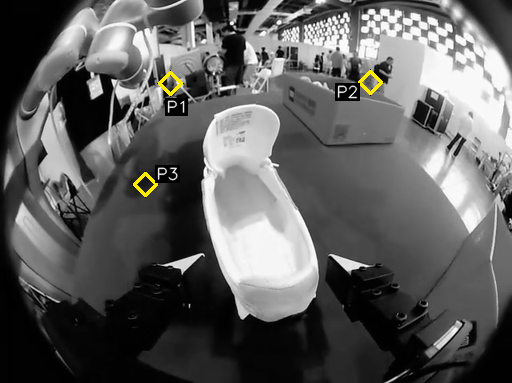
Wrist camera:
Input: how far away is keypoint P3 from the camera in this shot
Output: ~0.315 meters
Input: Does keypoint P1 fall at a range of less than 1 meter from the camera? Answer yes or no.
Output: no
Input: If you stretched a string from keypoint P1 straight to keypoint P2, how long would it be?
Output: ~6.373 meters
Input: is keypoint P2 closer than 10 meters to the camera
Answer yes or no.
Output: yes
